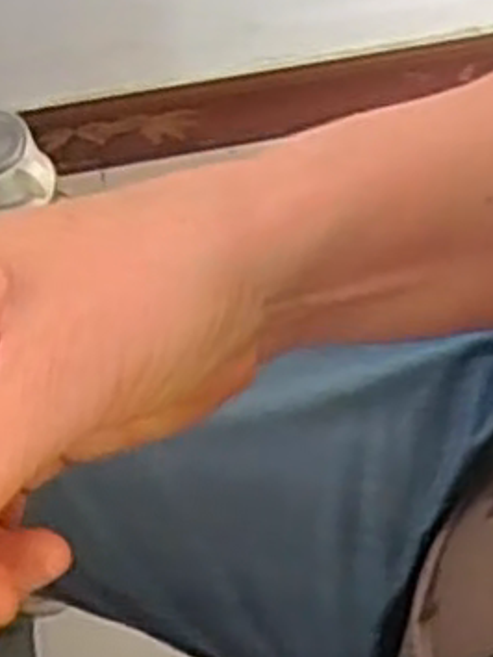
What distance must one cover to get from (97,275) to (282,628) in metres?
0.262

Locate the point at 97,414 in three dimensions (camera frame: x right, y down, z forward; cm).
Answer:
(-3.0, 1.7, 24.1)

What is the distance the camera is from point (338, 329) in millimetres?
316

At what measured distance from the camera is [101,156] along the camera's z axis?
119.7 cm

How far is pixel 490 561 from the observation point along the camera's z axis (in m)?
0.391

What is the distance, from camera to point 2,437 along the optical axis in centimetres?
23.5

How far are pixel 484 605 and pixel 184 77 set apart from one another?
80.0cm

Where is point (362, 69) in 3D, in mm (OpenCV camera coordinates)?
(117, -260, 1159)

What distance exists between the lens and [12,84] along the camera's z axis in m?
1.063

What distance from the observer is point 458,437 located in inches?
17.51

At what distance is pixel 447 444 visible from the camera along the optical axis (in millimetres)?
445

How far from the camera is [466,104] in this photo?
323 millimetres

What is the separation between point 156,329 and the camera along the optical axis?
24.7 centimetres

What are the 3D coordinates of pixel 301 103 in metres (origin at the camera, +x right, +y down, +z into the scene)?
(0.057, -0.234, 1.200)

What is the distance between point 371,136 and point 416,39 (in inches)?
34.21
